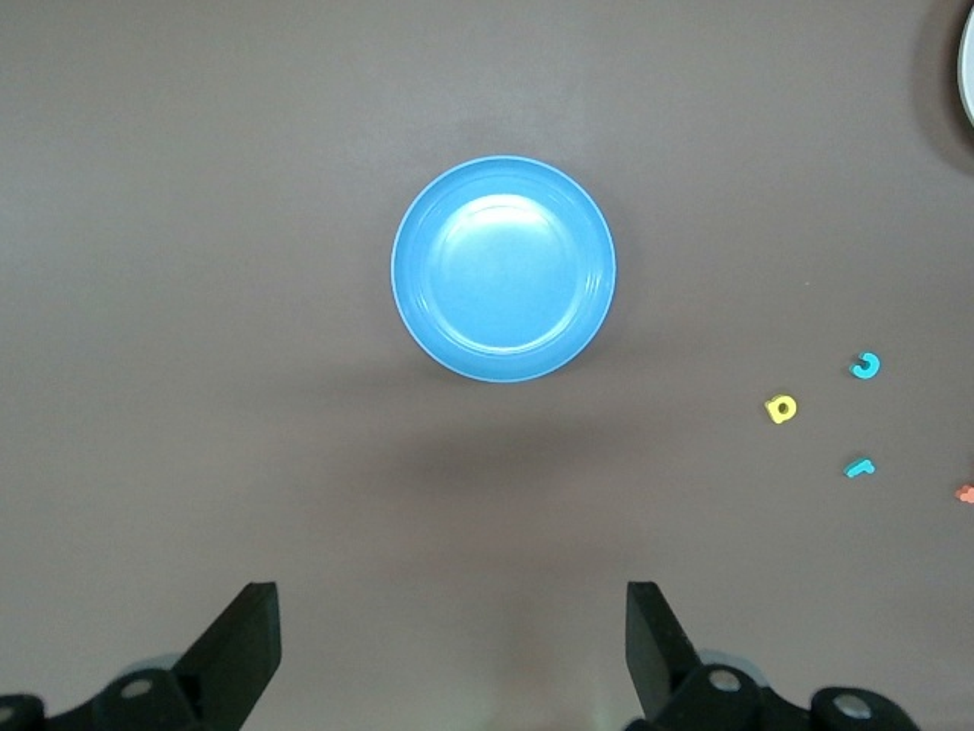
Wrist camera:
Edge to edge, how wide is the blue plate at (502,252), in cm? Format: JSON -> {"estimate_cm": 20}
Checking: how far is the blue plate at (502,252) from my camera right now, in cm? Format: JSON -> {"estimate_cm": 53}
